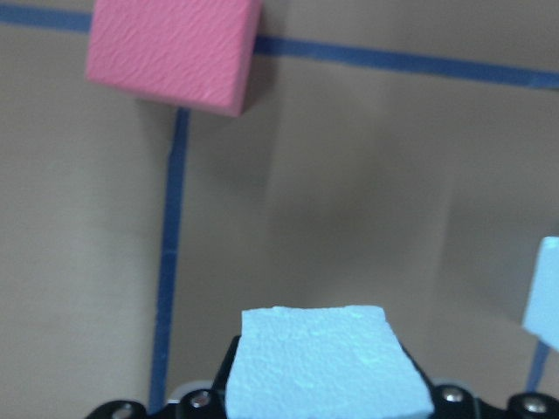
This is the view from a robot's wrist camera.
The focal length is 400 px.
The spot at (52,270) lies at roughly 23.7 cm from the camera.
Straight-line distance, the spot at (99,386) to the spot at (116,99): 17.3 cm.
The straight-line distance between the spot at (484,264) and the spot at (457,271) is 1.7 cm.
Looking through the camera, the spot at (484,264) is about 24.9 cm away.
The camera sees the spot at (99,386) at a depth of 25.0 cm.
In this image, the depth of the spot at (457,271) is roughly 24.9 cm.
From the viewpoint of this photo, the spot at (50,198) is 23.0 cm away.
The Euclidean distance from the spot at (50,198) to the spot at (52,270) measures 4.2 cm.
